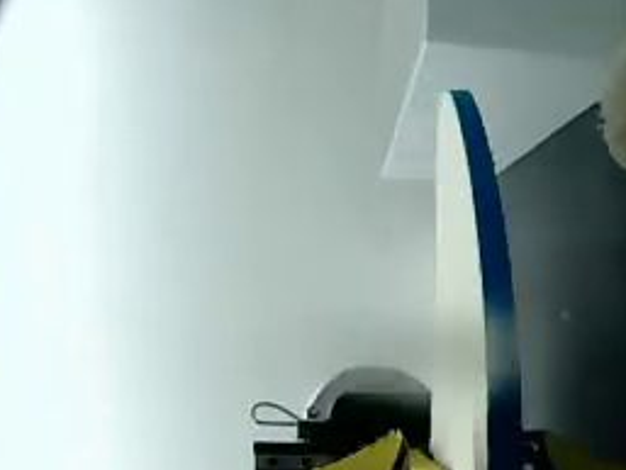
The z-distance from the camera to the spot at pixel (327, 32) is 1.5 m.
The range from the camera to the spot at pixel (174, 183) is 1.5 m.
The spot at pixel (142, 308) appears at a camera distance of 1.5 m.
